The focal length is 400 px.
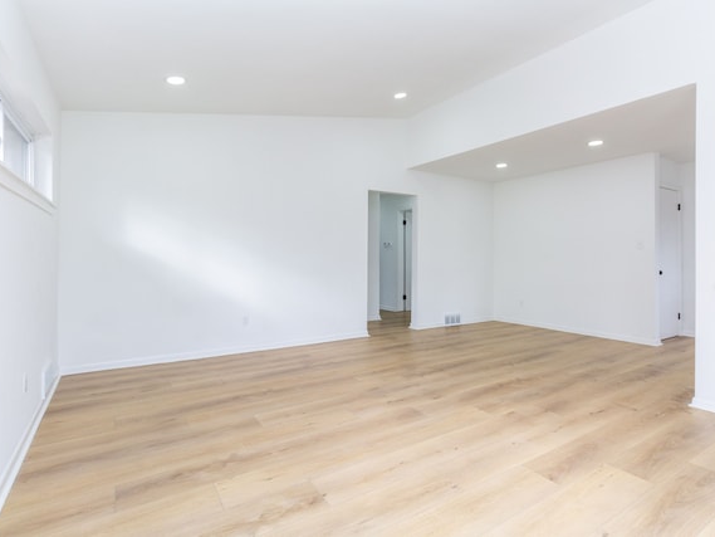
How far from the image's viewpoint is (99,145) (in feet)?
13.0

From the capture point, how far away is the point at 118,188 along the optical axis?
13.2ft

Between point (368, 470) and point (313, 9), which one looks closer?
point (368, 470)

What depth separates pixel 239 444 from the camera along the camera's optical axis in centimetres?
234

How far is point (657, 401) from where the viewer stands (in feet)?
9.66

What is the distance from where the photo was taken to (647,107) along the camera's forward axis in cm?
332

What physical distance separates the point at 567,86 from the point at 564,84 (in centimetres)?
3

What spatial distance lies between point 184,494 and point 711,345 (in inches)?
135

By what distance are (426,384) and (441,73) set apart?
298cm

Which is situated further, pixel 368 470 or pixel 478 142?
pixel 478 142

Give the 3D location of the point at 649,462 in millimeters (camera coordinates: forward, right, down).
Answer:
(2068, 1529, 1014)

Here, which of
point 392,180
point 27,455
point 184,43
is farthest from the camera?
point 392,180

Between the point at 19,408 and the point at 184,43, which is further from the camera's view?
the point at 184,43

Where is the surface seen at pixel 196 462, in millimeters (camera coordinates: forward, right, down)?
(2144, -859, 1034)

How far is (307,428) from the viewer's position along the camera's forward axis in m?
2.56

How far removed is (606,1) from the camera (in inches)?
114

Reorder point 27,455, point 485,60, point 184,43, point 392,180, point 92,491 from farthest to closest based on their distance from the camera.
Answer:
point 392,180 > point 485,60 > point 184,43 > point 27,455 > point 92,491

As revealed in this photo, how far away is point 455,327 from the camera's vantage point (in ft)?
20.1

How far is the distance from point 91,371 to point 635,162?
6.64m

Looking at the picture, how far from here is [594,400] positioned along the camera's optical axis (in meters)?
2.99

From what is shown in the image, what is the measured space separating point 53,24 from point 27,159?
47.6 inches

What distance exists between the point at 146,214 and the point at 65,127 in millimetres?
1039

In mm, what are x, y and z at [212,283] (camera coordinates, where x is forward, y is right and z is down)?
(4461, -1606, 168)
